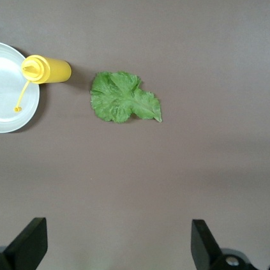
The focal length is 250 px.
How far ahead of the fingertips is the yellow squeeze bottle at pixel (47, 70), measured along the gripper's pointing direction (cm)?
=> Estimated 26.8 centimeters.
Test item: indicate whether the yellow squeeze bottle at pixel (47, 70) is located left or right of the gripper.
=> I'm going with left.
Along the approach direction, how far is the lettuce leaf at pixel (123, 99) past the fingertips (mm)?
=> About 394 millimeters along the axis.
